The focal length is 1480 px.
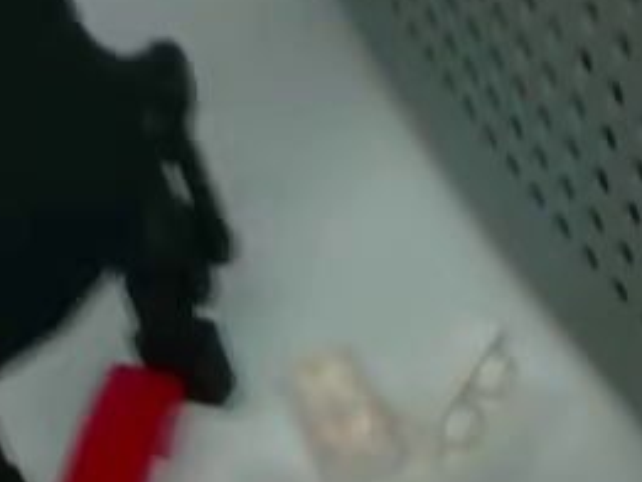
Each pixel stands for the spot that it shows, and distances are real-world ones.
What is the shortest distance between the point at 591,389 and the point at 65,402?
116 mm

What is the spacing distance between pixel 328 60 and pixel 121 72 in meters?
0.16

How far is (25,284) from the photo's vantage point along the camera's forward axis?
0.23 meters

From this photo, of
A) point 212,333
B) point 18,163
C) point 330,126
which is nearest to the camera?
point 18,163

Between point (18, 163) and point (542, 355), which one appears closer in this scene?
point (18, 163)

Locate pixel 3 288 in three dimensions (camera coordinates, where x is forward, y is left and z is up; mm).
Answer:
(229, 49, -7)

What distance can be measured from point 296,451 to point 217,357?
0.03 meters

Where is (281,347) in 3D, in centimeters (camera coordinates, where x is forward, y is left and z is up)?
(33.8, 0.9, -2.4)

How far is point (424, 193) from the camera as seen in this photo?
14.51 inches

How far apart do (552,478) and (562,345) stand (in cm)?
3.5

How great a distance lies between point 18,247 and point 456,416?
0.12 m

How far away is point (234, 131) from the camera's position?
15.37 inches

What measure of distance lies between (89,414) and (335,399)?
53 millimetres

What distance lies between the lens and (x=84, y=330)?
1.138 ft

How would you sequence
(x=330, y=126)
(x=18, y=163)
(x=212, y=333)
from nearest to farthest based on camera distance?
1. (x=18, y=163)
2. (x=212, y=333)
3. (x=330, y=126)

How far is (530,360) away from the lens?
1.081 feet

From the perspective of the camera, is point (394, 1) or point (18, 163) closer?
point (18, 163)

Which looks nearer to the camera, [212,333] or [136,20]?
[212,333]

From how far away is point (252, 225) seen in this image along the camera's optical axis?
14.40 inches

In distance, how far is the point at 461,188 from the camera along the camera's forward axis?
352mm

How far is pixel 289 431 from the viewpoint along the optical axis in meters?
0.32

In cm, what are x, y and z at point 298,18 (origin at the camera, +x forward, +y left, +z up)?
(42.1, 0.6, 6.1)

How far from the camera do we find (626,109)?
263 millimetres
